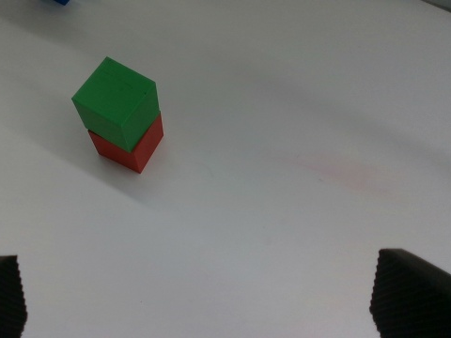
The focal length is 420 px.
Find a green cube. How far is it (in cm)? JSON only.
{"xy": [115, 99], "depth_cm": 33.9}
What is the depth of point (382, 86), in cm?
46.2
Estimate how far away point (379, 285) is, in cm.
11.6
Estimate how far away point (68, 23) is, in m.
0.498
